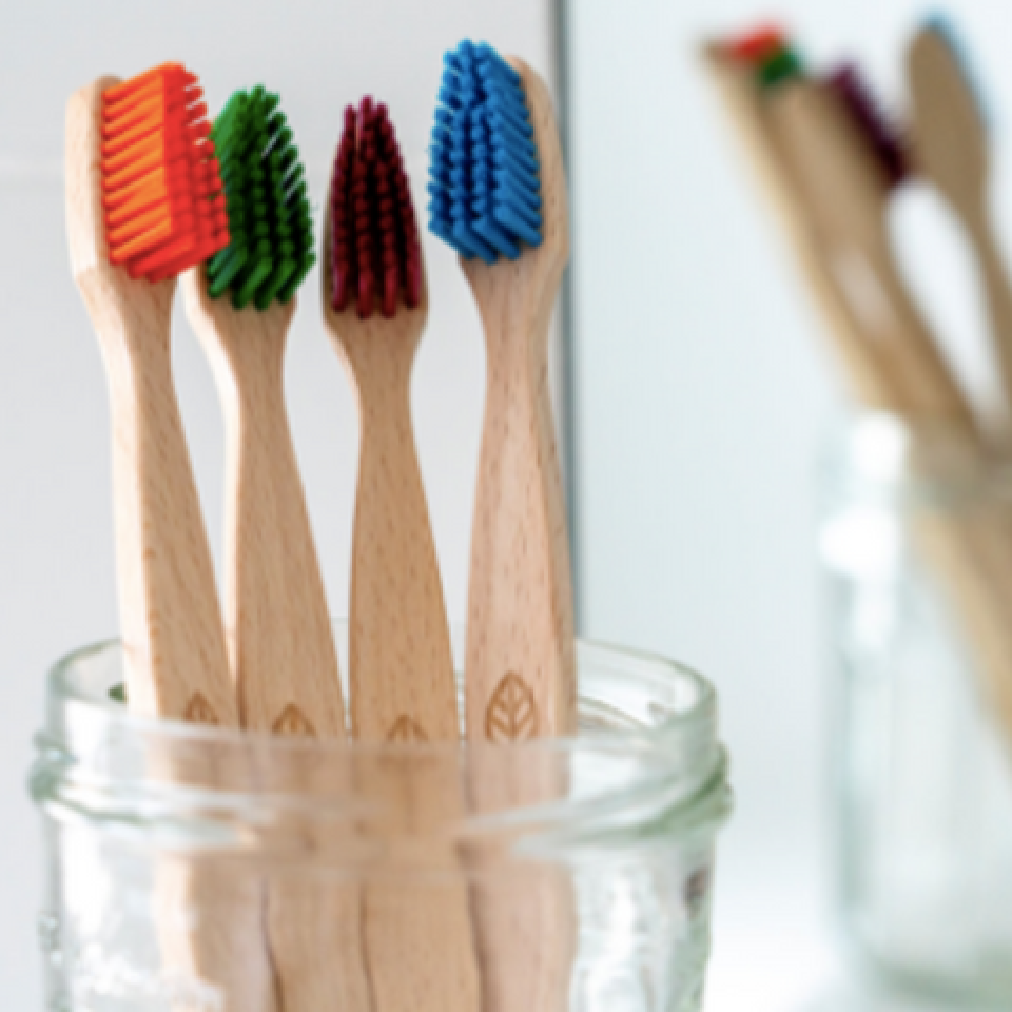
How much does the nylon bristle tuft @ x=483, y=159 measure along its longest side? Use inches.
1.1 inches.
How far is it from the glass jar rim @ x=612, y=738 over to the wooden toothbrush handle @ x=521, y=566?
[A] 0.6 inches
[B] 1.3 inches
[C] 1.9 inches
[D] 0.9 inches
[B]
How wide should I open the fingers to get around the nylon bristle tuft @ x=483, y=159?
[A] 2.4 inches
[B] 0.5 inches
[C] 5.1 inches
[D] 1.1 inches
[B]
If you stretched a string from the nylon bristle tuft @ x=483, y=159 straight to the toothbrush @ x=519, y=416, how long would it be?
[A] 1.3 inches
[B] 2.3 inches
[A]
